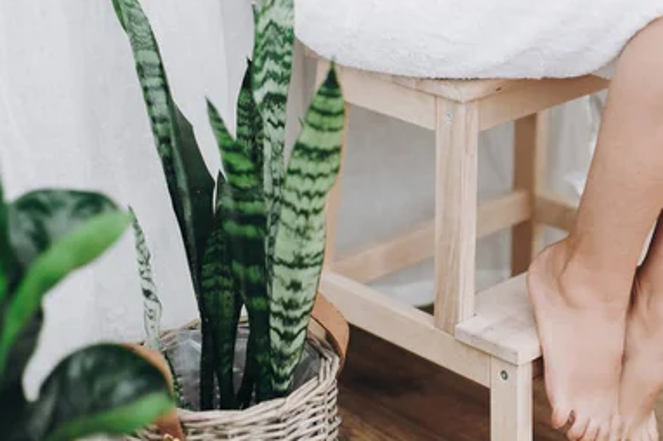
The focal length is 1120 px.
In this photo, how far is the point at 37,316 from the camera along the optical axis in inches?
27.2

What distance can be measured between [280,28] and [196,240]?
0.67 ft

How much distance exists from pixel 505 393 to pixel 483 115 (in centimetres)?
28

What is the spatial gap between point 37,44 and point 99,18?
0.08 metres

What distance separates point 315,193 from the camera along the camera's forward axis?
850 mm

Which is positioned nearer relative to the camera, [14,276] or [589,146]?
[14,276]

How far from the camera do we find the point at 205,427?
3.15 ft

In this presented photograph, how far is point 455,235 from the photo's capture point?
116 centimetres

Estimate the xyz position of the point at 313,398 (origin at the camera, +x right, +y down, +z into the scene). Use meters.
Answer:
(-0.02, 0.16, 0.99)

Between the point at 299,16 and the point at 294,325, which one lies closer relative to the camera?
the point at 294,325

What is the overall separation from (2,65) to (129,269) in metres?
0.28

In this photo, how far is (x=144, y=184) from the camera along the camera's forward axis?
130cm

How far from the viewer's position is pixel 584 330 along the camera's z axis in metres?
1.12

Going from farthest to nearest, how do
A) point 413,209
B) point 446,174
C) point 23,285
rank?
point 413,209
point 446,174
point 23,285

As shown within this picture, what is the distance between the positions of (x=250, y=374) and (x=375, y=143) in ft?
2.07

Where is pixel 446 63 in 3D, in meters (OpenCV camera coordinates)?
(0.11, -0.15, 1.08)

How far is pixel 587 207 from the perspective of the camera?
1.08 meters

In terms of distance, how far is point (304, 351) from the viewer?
1.08m

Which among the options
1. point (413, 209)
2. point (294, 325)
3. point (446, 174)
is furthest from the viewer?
point (413, 209)

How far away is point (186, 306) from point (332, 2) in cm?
45

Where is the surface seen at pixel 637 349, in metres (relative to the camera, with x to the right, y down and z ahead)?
(0.31, 0.13, 1.13)

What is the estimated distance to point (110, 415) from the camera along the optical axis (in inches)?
25.0
